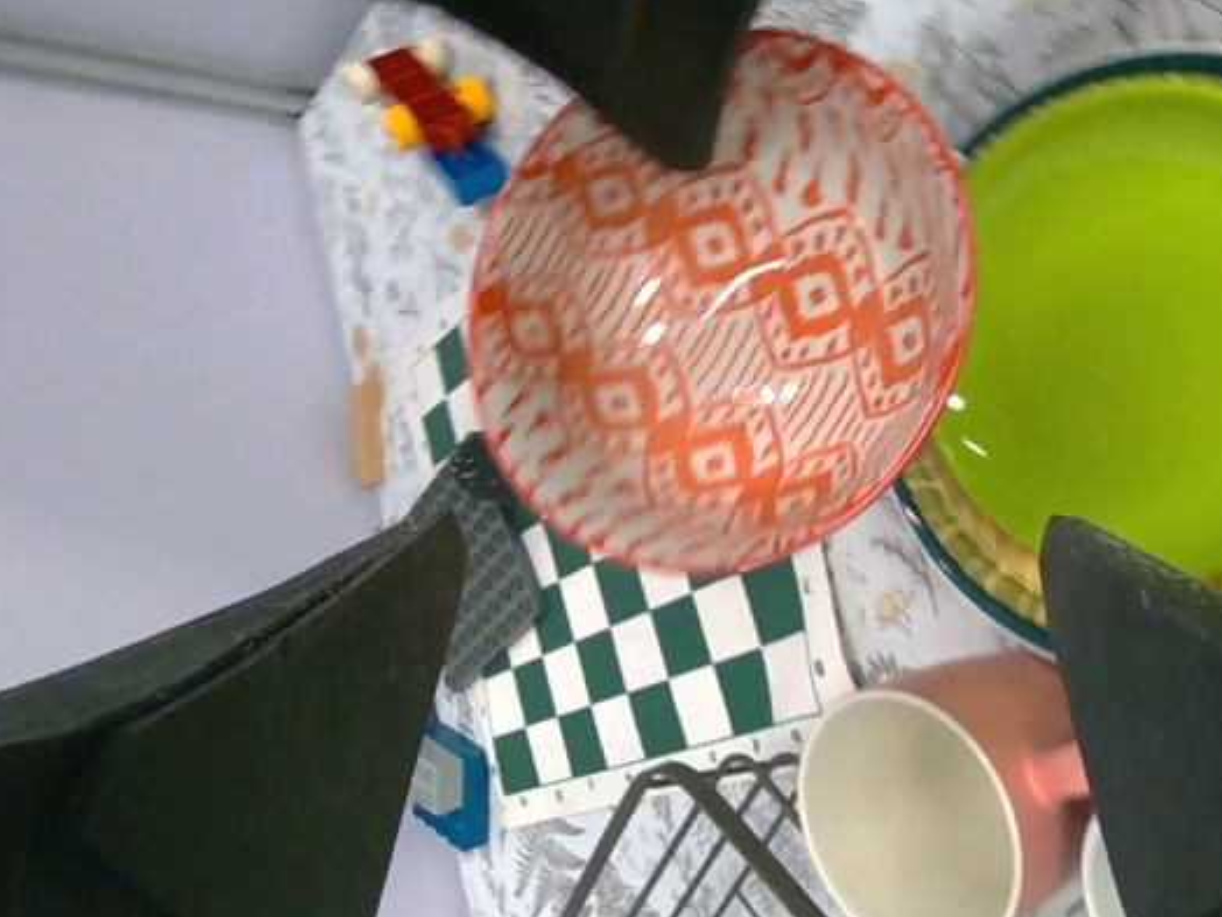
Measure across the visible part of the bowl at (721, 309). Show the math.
Physical span ≈ 11.8 cm
Edge pixels: (477, 408), (965, 217)
Span in the image = √((965 - 477)² + (408 - 217)²) = 524 px
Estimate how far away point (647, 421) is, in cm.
25.1
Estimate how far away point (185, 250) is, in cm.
73.4
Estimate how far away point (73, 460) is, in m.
0.632
